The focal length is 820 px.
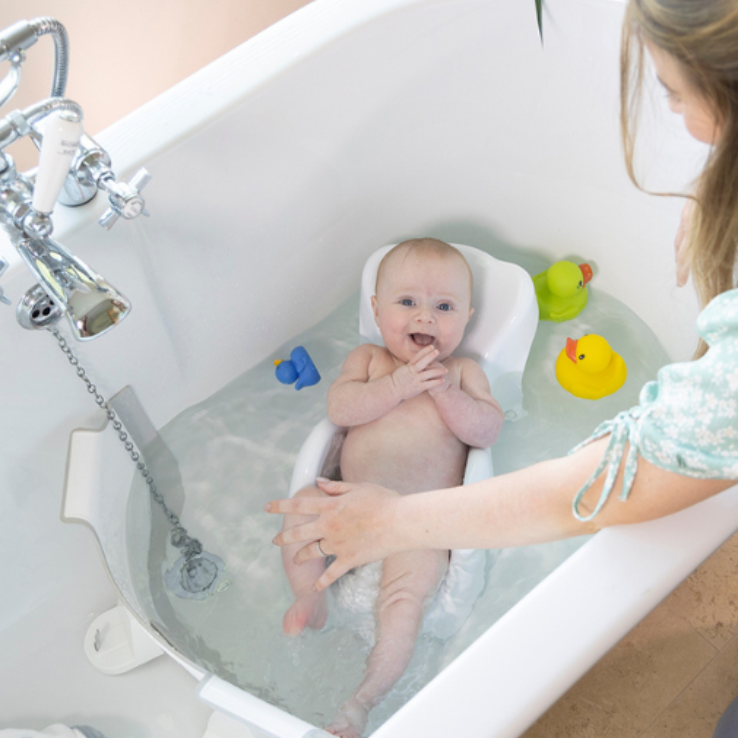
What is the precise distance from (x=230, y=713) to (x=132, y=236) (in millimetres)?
661

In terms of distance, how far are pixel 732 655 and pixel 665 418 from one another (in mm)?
911

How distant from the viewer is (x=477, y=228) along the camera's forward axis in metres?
1.60

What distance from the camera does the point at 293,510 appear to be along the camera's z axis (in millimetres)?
1051

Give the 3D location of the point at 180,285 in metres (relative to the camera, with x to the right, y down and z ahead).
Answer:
(-0.30, -0.13, 1.29)

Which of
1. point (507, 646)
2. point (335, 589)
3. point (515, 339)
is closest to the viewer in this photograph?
point (507, 646)

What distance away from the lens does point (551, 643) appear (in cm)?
74

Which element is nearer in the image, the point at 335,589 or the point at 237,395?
the point at 335,589

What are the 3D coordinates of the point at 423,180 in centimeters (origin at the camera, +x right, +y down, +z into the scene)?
(10, -35, 152)

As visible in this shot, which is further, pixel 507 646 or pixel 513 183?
pixel 513 183

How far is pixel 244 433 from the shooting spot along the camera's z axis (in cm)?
145

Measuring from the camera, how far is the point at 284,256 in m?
1.43

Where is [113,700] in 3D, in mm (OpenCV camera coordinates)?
(-385, 500, 1224)

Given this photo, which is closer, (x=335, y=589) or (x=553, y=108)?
(x=335, y=589)

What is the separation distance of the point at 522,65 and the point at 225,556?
96 centimetres

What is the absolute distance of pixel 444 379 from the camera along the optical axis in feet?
4.43

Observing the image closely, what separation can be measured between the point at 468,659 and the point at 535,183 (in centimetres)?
102

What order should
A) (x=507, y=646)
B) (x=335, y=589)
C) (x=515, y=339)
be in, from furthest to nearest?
(x=515, y=339)
(x=335, y=589)
(x=507, y=646)

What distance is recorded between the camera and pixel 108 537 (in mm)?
1159

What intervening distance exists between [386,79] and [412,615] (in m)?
0.85

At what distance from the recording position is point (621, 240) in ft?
4.88

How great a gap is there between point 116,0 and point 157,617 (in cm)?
116

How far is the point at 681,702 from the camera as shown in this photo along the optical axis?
1328mm
